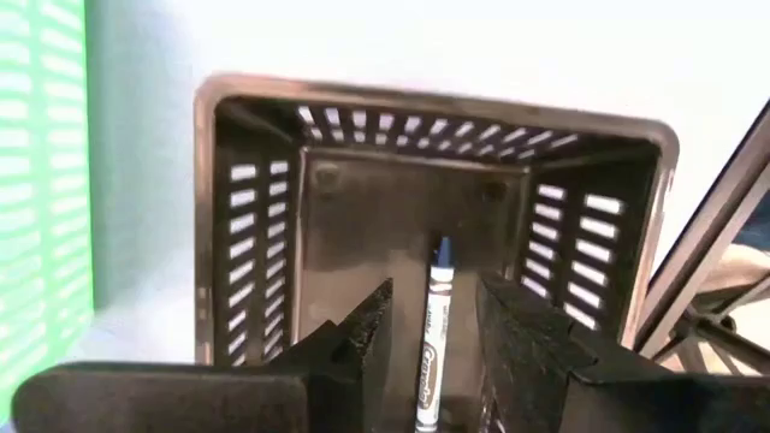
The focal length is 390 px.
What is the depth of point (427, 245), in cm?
15.2
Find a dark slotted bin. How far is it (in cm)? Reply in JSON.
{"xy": [343, 168], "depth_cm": 14.3}
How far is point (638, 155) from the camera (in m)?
0.099
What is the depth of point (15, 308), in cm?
10.4
